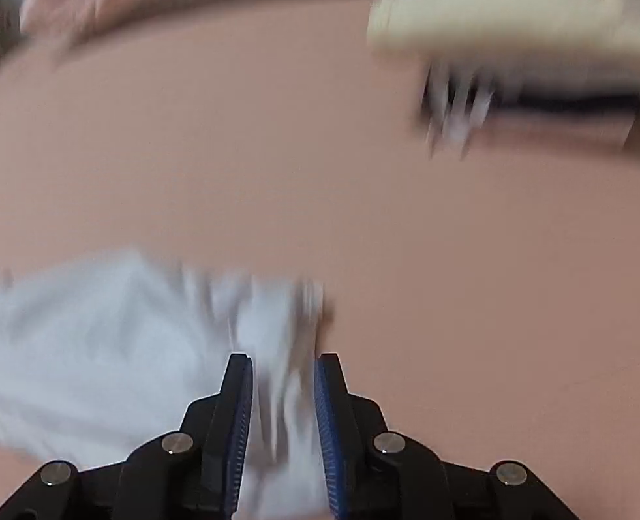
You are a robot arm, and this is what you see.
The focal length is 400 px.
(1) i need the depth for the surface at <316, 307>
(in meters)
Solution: Around 0.248 meters.
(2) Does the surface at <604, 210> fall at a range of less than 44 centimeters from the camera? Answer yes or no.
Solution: yes
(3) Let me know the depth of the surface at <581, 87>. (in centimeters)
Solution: Maybe 27.3 centimeters.
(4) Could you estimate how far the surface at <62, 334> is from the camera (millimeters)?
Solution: About 261 millimeters from the camera.
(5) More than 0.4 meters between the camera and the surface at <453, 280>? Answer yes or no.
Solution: no
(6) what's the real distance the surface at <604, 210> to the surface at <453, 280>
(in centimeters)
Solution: Approximately 14.6 centimeters.
